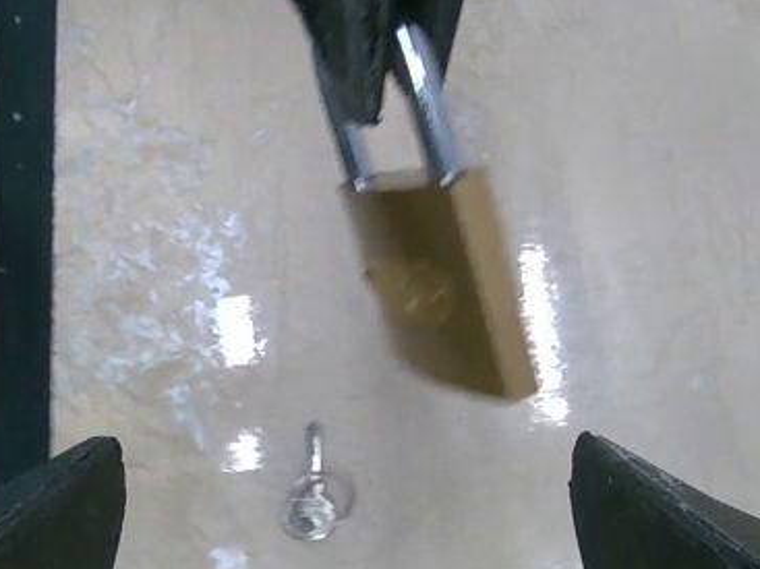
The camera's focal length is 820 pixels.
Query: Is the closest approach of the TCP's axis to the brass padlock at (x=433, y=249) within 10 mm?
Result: no
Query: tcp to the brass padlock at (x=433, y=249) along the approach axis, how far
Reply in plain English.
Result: Along the tool axis, the brass padlock at (x=433, y=249) sits beyond the tool tip by 43 mm.
